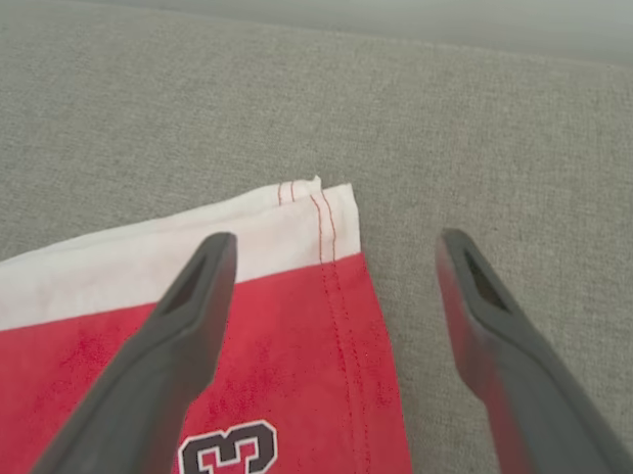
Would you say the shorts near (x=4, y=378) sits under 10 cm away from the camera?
no
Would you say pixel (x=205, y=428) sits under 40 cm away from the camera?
yes
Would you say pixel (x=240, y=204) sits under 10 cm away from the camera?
no
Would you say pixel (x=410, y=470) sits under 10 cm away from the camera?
no
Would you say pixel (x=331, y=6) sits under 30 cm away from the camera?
no
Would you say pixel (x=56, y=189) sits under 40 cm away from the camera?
yes
